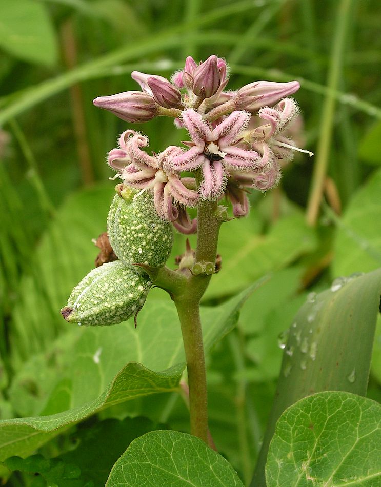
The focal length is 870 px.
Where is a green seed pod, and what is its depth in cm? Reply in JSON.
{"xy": [107, 295], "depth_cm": 13.7}
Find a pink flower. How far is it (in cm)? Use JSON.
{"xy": [215, 150], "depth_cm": 13.8}
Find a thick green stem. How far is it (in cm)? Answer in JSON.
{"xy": [193, 318], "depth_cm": 14.8}
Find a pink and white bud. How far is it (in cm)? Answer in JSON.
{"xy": [263, 94], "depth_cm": 14.4}
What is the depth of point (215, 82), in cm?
14.1
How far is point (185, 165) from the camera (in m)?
0.14
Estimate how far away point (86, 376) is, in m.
0.19
